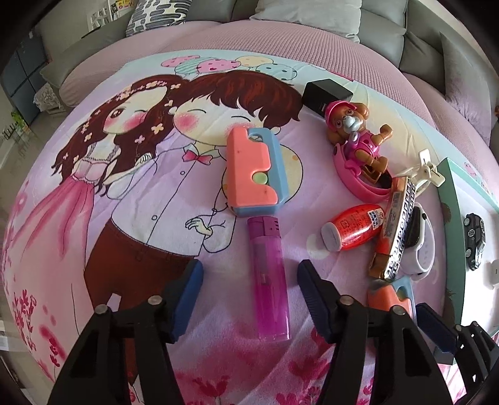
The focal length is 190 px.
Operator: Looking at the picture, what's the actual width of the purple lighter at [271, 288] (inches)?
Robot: roughly 0.7 inches
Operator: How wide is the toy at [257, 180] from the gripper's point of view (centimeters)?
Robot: roughly 4.1 centimeters
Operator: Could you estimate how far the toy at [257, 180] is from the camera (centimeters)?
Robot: roughly 12.5 centimeters
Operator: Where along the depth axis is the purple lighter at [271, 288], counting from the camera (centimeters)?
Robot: roughly 10.7 centimeters
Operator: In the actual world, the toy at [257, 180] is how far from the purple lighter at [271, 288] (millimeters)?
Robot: roughly 69 millimeters
